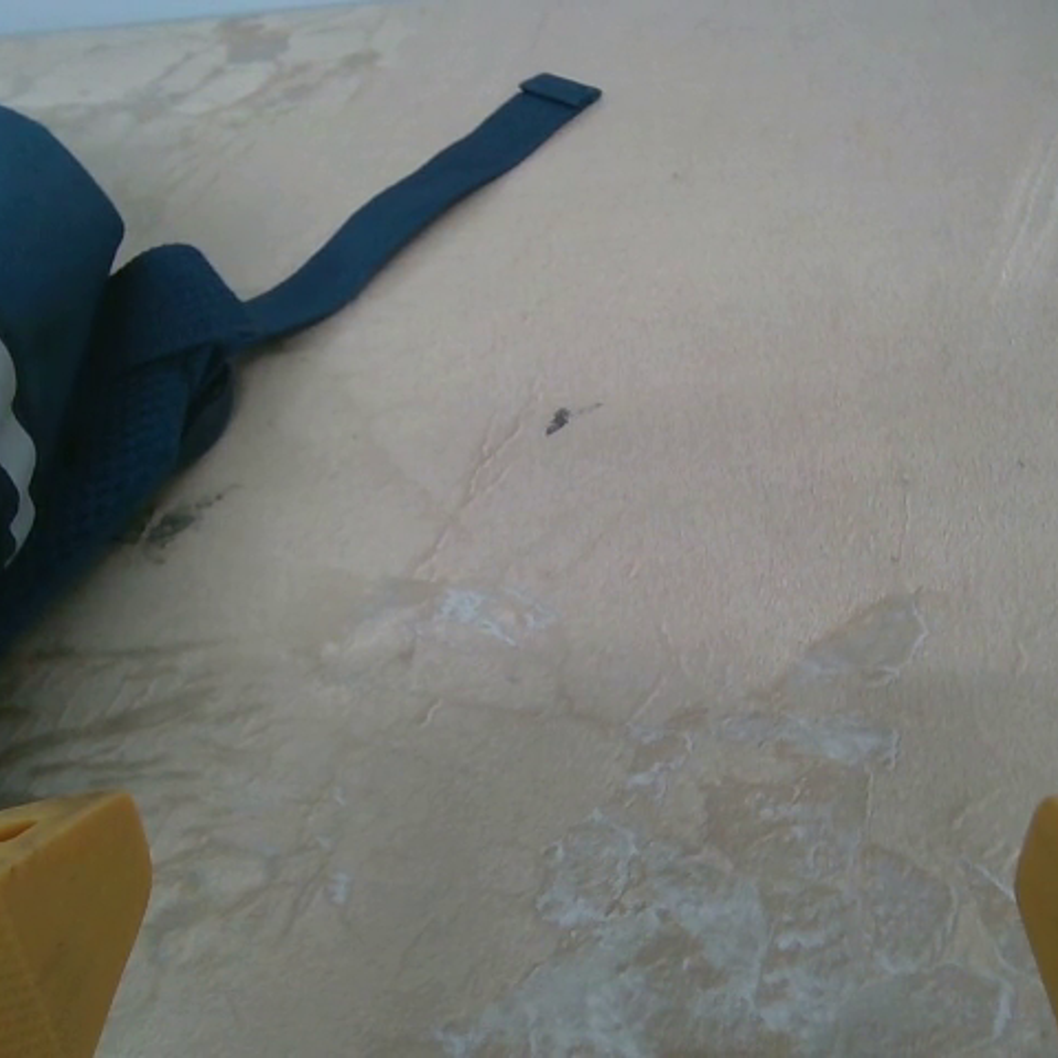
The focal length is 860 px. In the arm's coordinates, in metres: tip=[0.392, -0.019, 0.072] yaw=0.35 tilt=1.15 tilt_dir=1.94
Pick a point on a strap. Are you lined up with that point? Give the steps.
Strap: at (532, 115)
Spot straight below the gripper: (612, 974)
Gap right in the image ≈ -0.021 m
Gap up in the image ≈ 0.269 m
Image right, in the arm's axes = (cos(yaw), sin(yaw)) = (cos(0.35), sin(0.35)) = (0.939, 0.343)
Image up, in the arm's axes = (-sin(yaw), cos(yaw)) = (-0.343, 0.939)
Move = gap right × image right + gap up × image up = -0.021 × (0.939, 0.343) + 0.269 × (-0.343, 0.939) = (-0.112, 0.245) m
New position = tip + move = (0.392, -0.019) + (-0.112, 0.245) = (0.280, 0.226) m
Length of the move = √((-0.112)² + 0.245²) = 0.269 m
Lined up (within 0.02 m)? 0.269 ≥ 0.02, so no
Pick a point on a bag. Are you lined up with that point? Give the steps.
Bag: at (47, 384)
Spot straight below the gripper: (612, 974)
Gap right in the image ≈ -0.102 m
Gap up in the image ≈ 0.091 m
Image right, in the arm's axes = (cos(yaw), sin(yaw)) = (cos(0.35), sin(0.35)) = (0.939, 0.343)
Image up, in the arm's axes = (-sin(yaw), cos(yaw)) = (-0.343, 0.939)
Move = gap right × image right + gap up × image up = -0.102 × (0.939, 0.343) + 0.091 × (-0.343, 0.939) = (-0.127, 0.050) m
New position = tip + move = (0.392, -0.019) + (-0.127, 0.050) = (0.265, 0.031) m
Length of the move = √((-0.127)² + 0.050²) = 0.136 m
Lined up (within 0.02 m)? 0.136 ≥ 0.02, so no
